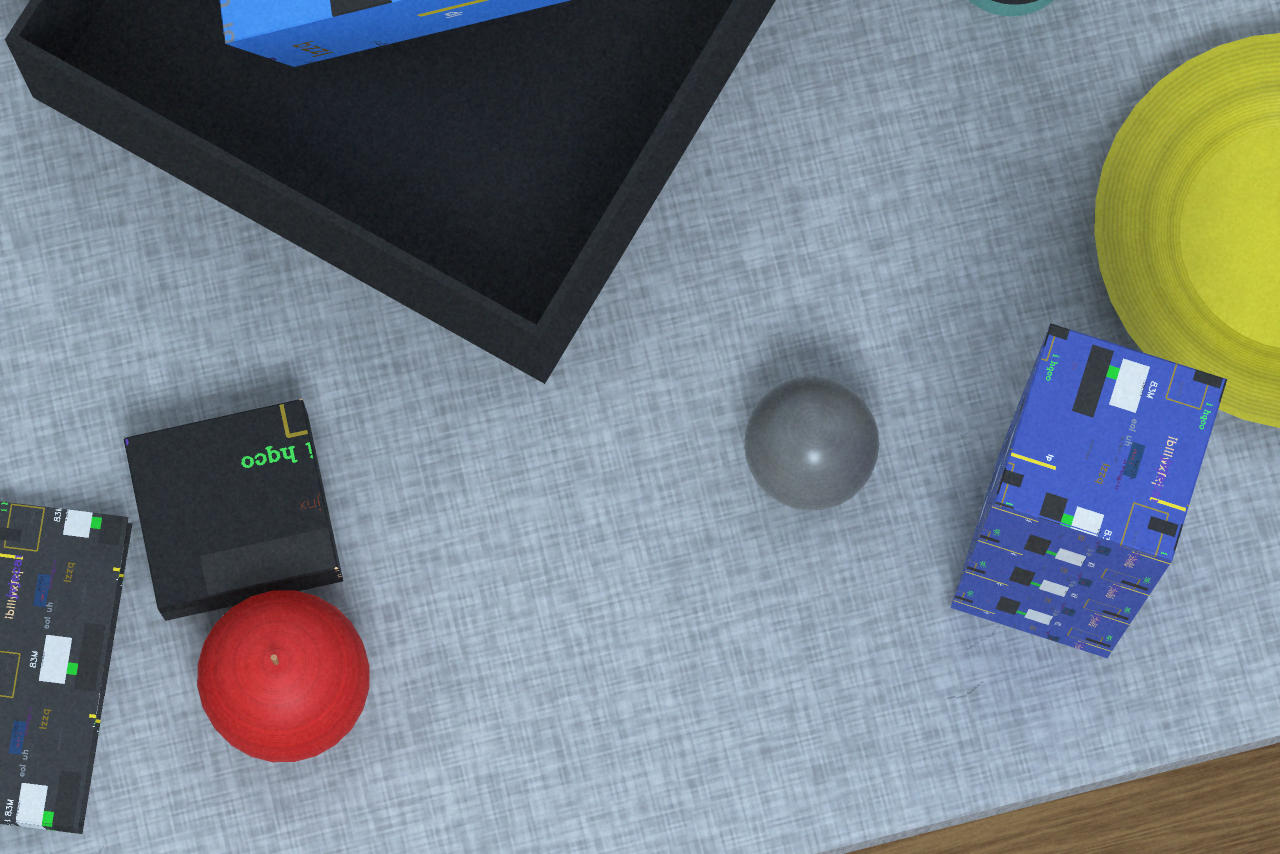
<question>Checking: how far is the surface at (798, 810) from the box at pixel (232, 509)? (in m) A rough figure will do.</question>
<answer>0.3 m</answer>
<question>How far would I have to move to get from the surface at (291, 701) to the surface at (1094, 512) in a straight line? (in m) A rough figure will do.</question>
<answer>0.3 m</answer>
<question>From the camera, how far is the ball at pixel (811, 443)? (in m) A rough figure will do.</question>
<answer>1.6 m</answer>
<question>What's the distance to the surface at (1094, 512) from the camera position? (in m) A rough figure will do.</question>
<answer>1.4 m</answer>
<question>distance from the surface at (733, 61) to the ball at pixel (811, 443)? (in m) A rough figure will do.</question>
<answer>0.2 m</answer>
<question>please estimate depth for the box at pixel (232, 509)
(in m) A rough figure will do.</question>
<answer>1.6 m</answer>
<question>The surface at (798, 810) closer than 1 m to the lens?</question>
<answer>No</answer>
<question>How much distance lies between the surface at (485, 554) and the surface at (1011, 609), point to point? (in m) A rough figure will do.</question>
<answer>0.2 m</answer>
